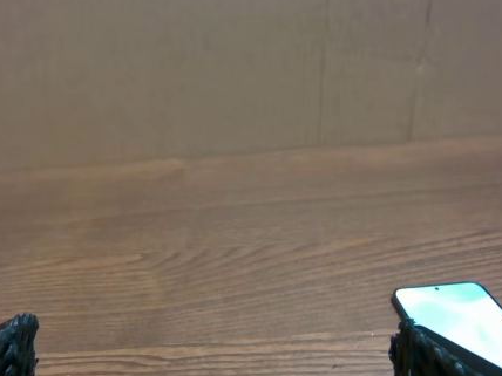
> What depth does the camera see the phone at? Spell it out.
Twelve inches.
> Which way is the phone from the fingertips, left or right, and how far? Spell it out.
Right by seven inches.
